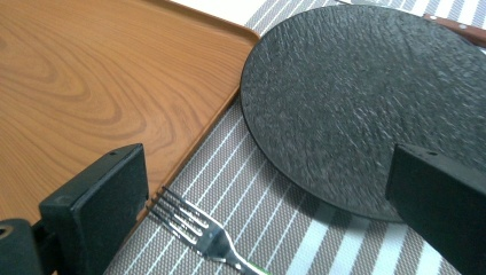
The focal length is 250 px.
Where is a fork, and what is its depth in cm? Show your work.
Position in the image: (188, 222)
Edge pixels: (197, 253), (219, 224)
Size in the image = sqrt((219 - 197)^2 + (253 - 224)^2) = 36 px
Actual size ≈ 2.4 cm
Depth = focal length * actual size / size in the image = 250 * 2.4 / 36 = 16.7 cm
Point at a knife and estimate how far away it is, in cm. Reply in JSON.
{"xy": [471, 32], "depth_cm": 23.9}
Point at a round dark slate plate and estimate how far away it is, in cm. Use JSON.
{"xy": [363, 79], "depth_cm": 21.7}
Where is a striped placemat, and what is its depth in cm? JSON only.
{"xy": [296, 236], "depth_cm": 16.8}
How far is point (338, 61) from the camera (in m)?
0.23
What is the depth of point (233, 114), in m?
0.22
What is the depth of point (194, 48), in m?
0.26
